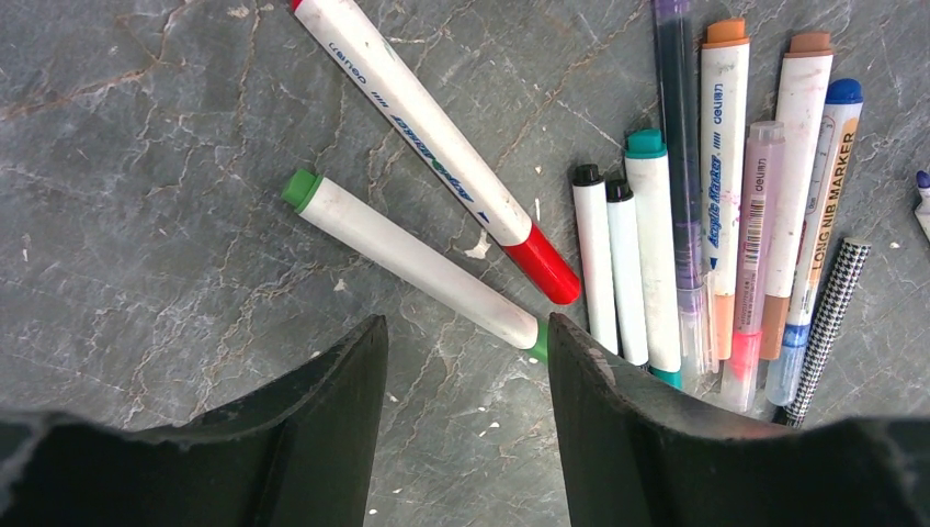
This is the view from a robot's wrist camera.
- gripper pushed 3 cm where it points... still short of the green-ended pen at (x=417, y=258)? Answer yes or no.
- no
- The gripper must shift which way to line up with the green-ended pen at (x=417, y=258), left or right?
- left
